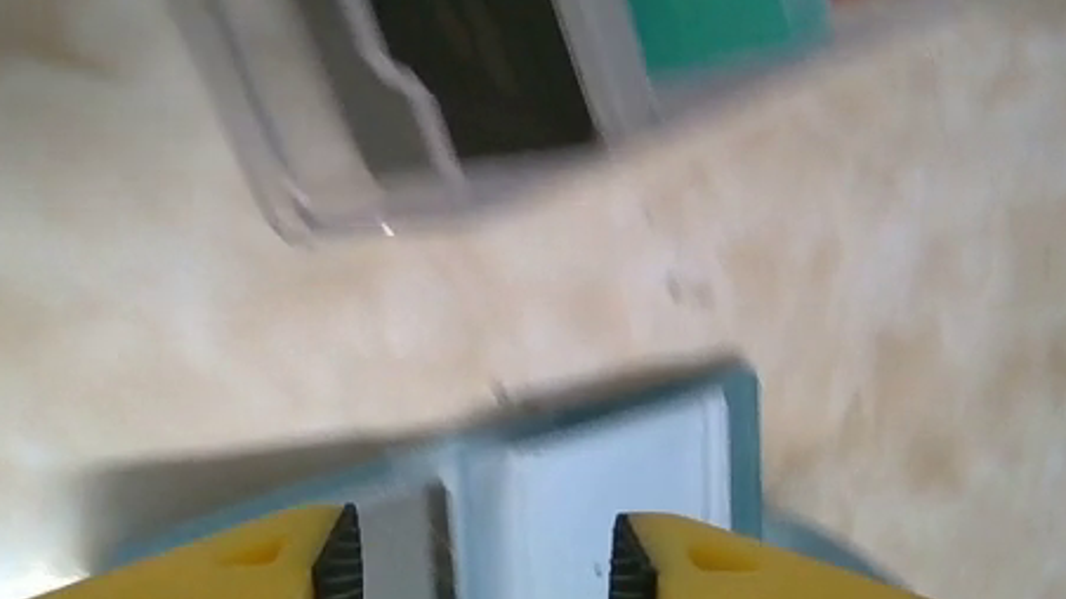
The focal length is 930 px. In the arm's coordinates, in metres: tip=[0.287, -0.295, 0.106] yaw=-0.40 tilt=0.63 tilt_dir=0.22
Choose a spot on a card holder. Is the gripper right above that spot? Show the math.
Card holder: at (602, 491)
Spot straight below the gripper: (231, 350)
Error right in the image ≈ 0.083 m
Error up in the image ≈ -0.041 m
Image right, in the arm's axes = (cos(yaw), sin(yaw)) = (cos(-0.40), sin(-0.40)) = (0.921, -0.389)
Image up, in the arm's axes = (-sin(yaw), cos(yaw)) = (0.389, 0.921)
Move = error right × image right + error up × image up = 0.083 × (0.921, -0.389) + (-0.041) × (0.389, 0.921) = (0.060, -0.070) m
Goal = tip + move = (0.287, -0.295) + (0.060, -0.070) = (0.347, -0.365) m
Length of the move = √(0.060² + (-0.070)²) = 0.092 m
Lined up (within 0.02 m)? 0.092 ≥ 0.02, so no
